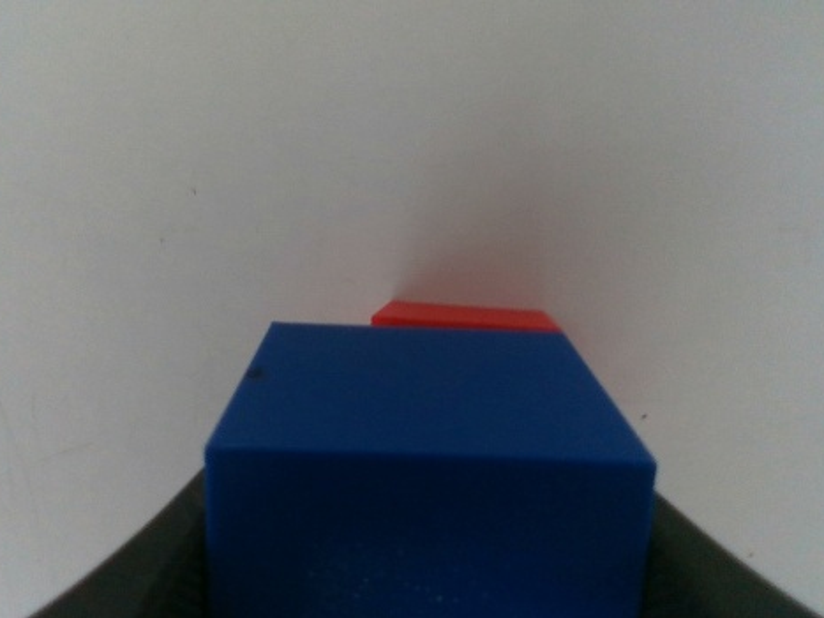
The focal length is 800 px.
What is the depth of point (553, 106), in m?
0.22
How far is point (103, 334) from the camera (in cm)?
23.4
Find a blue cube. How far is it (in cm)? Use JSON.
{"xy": [429, 474], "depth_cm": 9.7}
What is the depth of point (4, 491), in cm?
24.3
